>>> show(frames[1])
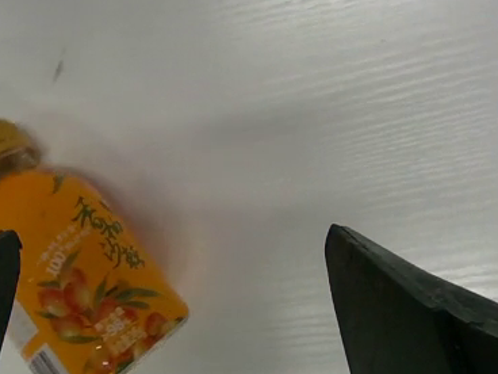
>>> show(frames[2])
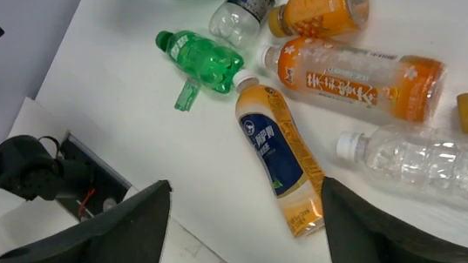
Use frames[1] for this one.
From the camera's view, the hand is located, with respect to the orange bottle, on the right.
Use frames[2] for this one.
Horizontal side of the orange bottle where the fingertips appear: left
